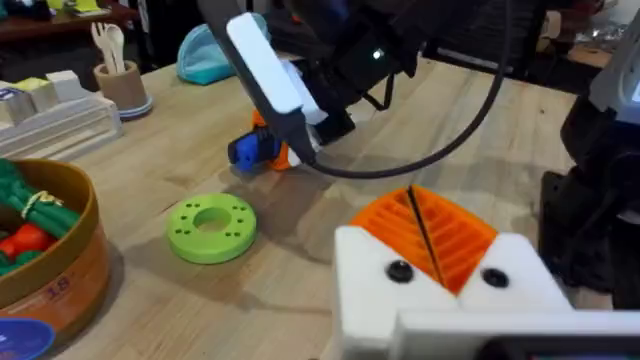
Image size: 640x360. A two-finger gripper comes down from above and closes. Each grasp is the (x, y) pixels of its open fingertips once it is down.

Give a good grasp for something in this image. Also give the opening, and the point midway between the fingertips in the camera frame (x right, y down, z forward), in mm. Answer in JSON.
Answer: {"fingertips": [[213, 230], [255, 256]], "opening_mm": 58, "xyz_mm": [-84, 60, 369]}

